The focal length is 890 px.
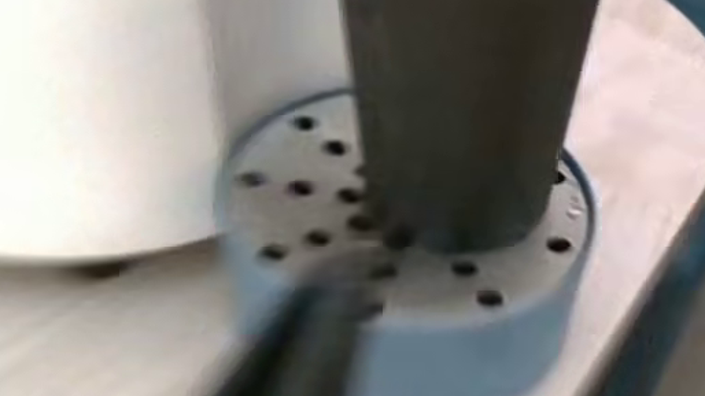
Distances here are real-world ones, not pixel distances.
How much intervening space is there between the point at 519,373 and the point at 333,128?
0.365ft

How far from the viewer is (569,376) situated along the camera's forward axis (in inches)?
12.33

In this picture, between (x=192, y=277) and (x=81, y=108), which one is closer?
(x=81, y=108)

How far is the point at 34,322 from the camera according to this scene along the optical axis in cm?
34.2

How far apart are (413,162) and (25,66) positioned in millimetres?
110

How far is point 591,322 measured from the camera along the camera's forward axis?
0.34 meters

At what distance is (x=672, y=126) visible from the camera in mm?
454

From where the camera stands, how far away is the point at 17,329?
339 millimetres

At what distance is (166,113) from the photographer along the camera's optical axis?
0.976ft

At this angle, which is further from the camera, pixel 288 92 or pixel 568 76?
pixel 288 92

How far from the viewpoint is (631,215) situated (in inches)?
15.53

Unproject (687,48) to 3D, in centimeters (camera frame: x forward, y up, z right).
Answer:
(51.4, 9.0, 19.7)

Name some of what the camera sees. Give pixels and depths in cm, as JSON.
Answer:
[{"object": "cup", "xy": [469, 40], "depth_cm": 23.2}]

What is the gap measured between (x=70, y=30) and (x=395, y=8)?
9.5 cm

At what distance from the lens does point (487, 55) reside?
9.26 inches

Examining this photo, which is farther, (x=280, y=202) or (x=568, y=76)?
(x=280, y=202)

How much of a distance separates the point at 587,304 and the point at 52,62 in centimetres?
20.1

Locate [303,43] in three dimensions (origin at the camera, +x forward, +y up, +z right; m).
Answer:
(0.325, 0.052, -0.014)
